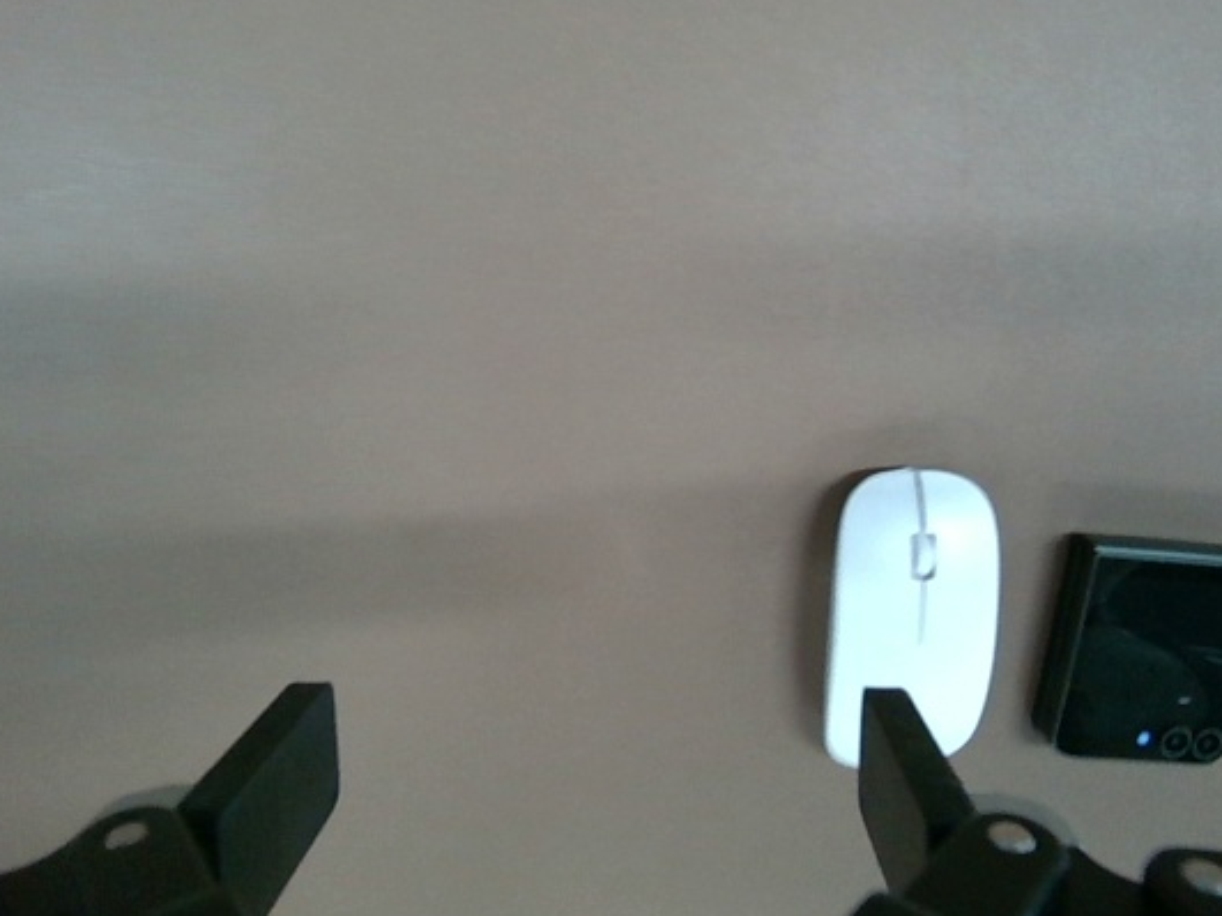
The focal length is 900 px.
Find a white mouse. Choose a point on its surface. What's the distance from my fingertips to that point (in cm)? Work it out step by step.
Where the fingertips would meet: pixel (598, 736), depth ≈ 16.4 cm
White mouse: pixel (914, 597), depth ≈ 29.7 cm
Ahead = object depth − fingertip depth = 29.7 − 16.4 = 13.3 cm
Right of the fingertips ≈ 9.7 cm
Down from the fingertips ≈ 0.4 cm
Distance = √(ahead² + right² + down²) = √(13.3² + 9.7² + 0.4²) = 16.5 cm
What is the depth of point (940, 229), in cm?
29.8
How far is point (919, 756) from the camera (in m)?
0.125
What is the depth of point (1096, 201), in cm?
30.1
